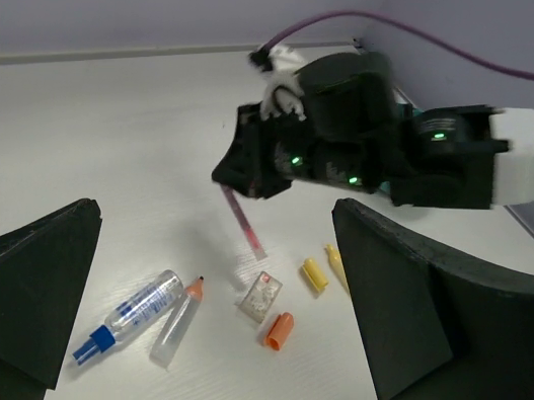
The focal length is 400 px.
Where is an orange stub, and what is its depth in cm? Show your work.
Location: (276, 338)
Edges: (270, 347), (290, 314)
Size in the image = √((290 - 270)² + (347 - 314)²) = 39 px
Actual size ≈ 4.3 cm
Distance = focal length · actual size / size in the image = 400 · 4.3 / 39 = 44.1 cm
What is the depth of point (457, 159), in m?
0.291
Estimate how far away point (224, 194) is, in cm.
56.6
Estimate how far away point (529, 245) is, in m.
0.680
